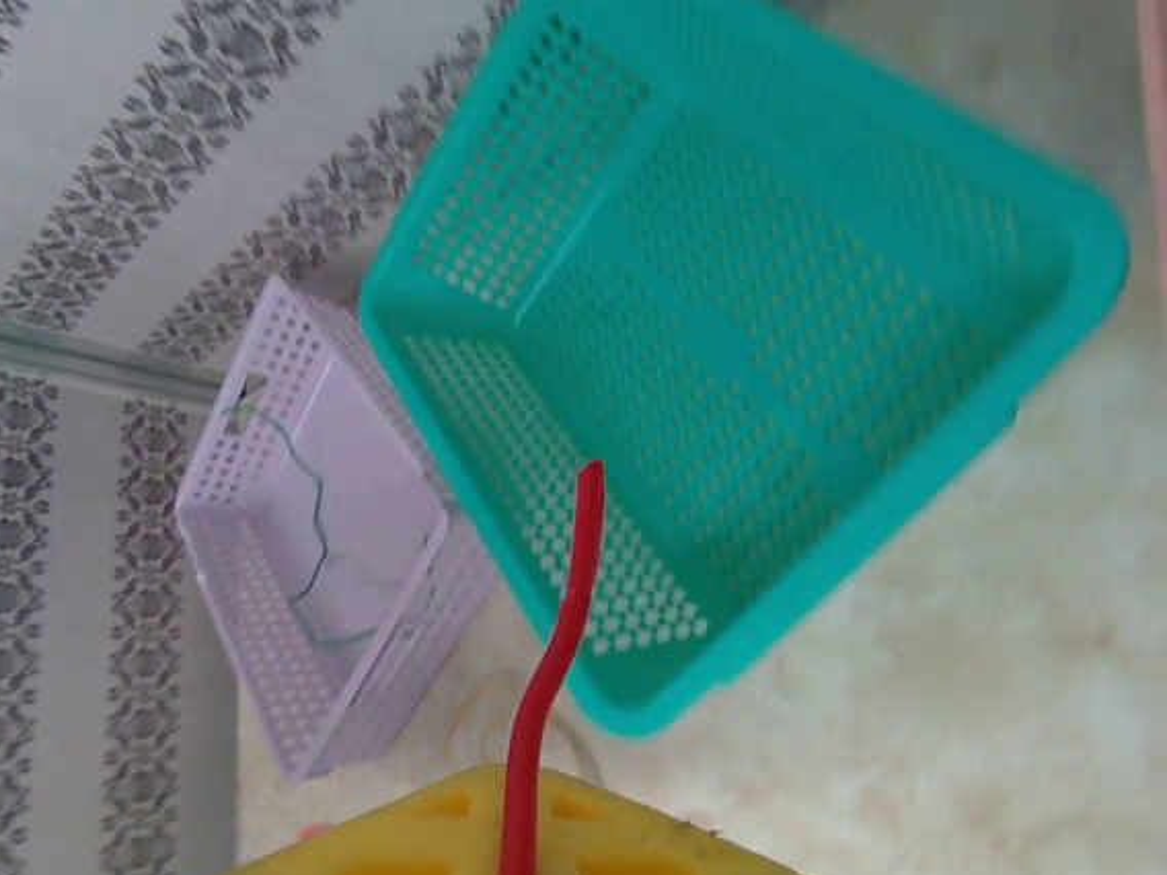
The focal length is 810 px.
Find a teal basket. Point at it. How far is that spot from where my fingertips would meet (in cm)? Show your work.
Where the fingertips would meet: at (515, 806), depth ≈ 9.3 cm
Teal basket: at (699, 255), depth ≈ 46.0 cm
Forward = object depth - fingertip depth = 46.0 - 9.3 = 36.7 cm
Right of the fingertips ≈ 10.7 cm
Down from the fingertips ≈ -17.6 cm
Distance = sqrt(forward^2 + right^2 + down^2) = sqrt(36.7^2 + 10.7^2 + (-17.6)^2) = 42.1 cm
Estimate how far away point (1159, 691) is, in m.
0.295
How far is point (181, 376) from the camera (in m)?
0.883
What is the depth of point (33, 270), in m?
0.688
